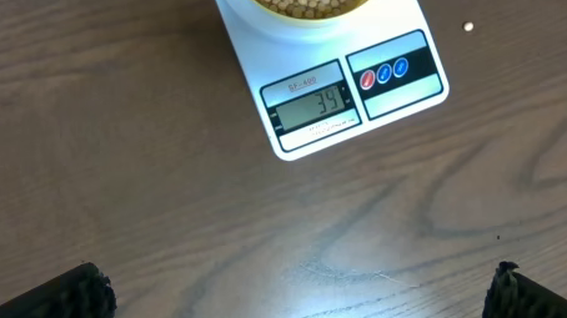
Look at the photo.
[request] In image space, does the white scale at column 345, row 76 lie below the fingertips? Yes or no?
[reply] No.
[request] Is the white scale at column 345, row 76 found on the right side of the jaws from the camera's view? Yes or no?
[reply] Yes.
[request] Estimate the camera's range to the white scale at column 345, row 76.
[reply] Looks like 0.321 m.
